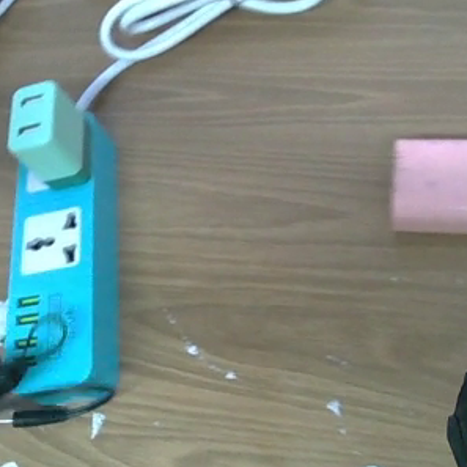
Check this for me: is the teal power strip wider than 2.4 centimetres? (yes/no)

Yes

In which horizontal direction must the teal power strip be translated to be centred in the frame?

Right

